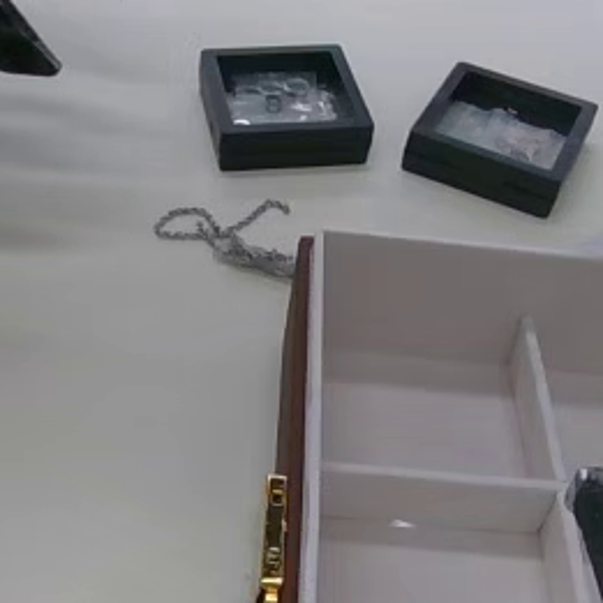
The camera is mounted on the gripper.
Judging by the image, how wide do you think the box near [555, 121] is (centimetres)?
Around 6.8 cm

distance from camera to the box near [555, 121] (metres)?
Around 0.418 m

